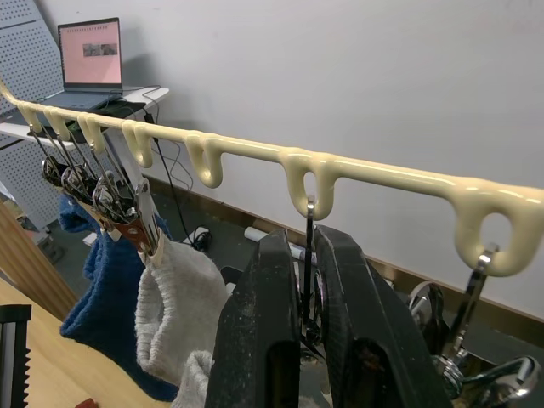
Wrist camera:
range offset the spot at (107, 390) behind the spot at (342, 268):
0.233 m
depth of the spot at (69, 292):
0.514 m
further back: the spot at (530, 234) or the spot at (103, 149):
The spot at (103, 149)
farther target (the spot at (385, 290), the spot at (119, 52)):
The spot at (119, 52)
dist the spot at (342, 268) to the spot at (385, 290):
0.010 m
